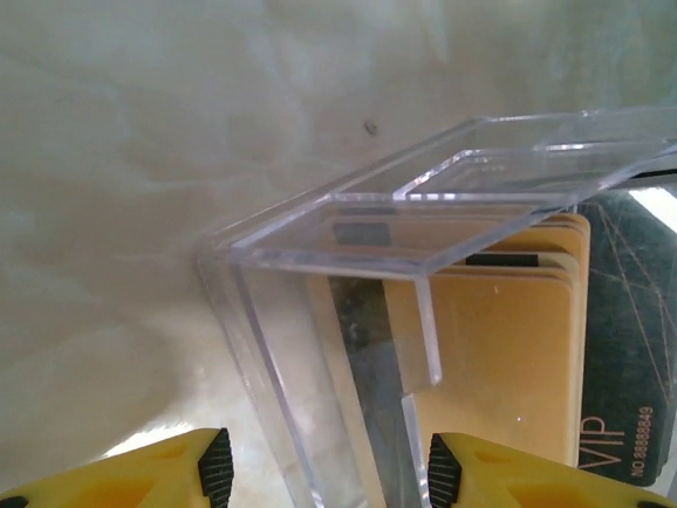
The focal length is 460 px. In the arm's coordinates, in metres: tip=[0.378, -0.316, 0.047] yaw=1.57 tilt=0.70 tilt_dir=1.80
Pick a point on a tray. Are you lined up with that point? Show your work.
Tray: at (300, 386)
Spot straight below the gripper: (258, 395)
Error right in the image ≈ 0.012 m
Error up in the image ≈ -0.001 m
Image right, in the arm's axes = (cos(yaw), sin(yaw)) = (cos(1.57), sin(1.57)) = (0.001, 1.000)
Image up, in the arm's axes = (-sin(yaw), cos(yaw)) = (-1.000, 0.001)
Move = error right × image right + error up × image up = 0.012 × (0.001, 1.000) + (-0.001) × (-1.000, 0.001) = (0.001, 0.012) m
New position = tip + move = (0.378, -0.316) + (0.001, 0.012) = (0.379, -0.304) m
Distance to move = √(0.001² + 0.012²) = 0.012 m
Lined up (within 0.02 m)? 0.012 < 0.02, so yes
